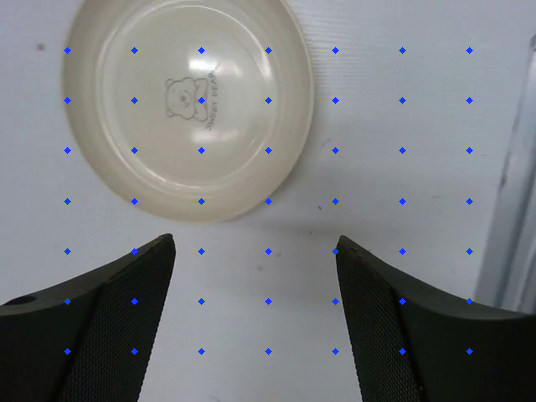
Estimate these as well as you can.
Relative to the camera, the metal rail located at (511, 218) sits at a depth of 27.2 centimeters.
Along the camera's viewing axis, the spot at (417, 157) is 26.7 centimeters out.
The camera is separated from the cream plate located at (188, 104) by 27.6 centimeters.
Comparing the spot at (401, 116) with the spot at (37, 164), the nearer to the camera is the spot at (401, 116).
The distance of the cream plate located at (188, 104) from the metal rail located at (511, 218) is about 28.8 centimeters.
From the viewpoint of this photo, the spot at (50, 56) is 27.8 centimeters away.
